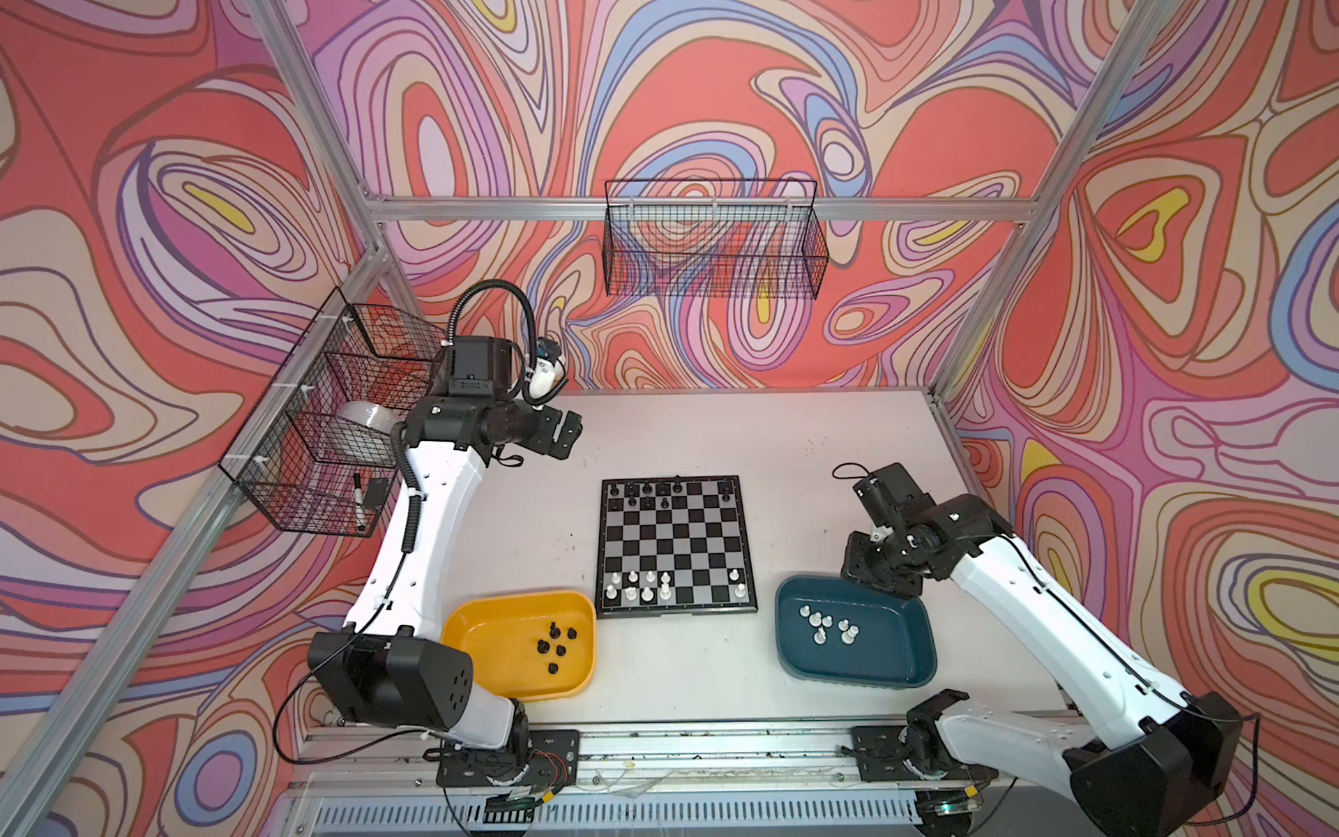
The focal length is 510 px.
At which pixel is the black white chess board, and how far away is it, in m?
(668, 545), 0.956 m
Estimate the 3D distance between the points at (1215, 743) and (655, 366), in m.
1.036
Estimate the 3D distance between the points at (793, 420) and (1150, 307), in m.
0.635
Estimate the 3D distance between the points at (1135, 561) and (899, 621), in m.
0.341
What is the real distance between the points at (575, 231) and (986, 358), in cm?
90.4
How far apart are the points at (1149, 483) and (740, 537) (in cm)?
61.0
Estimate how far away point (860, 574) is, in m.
0.685
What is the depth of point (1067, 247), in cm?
87.3
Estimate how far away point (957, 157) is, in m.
0.889
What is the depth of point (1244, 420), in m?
0.602
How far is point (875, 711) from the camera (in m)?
0.803
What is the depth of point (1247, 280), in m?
0.602
